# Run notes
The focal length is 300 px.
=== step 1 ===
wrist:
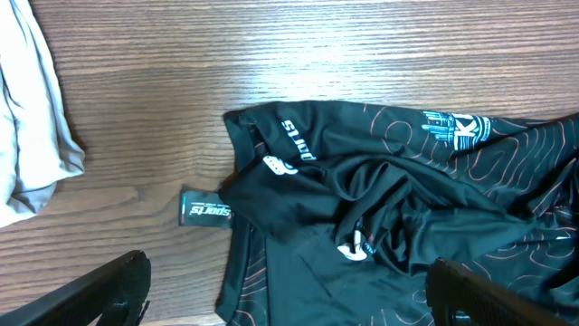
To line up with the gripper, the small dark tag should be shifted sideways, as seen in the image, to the right.
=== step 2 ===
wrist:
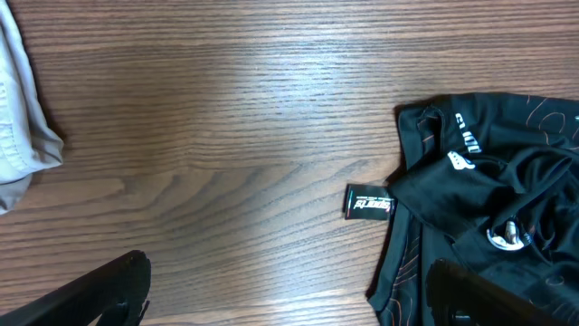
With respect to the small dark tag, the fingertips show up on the left side of the frame.
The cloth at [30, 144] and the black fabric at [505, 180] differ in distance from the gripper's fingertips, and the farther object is the black fabric.
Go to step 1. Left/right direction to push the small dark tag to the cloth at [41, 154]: left.
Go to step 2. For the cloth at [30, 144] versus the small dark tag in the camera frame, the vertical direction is up.
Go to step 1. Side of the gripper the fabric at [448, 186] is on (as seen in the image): right
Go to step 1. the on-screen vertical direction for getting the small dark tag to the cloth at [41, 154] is up
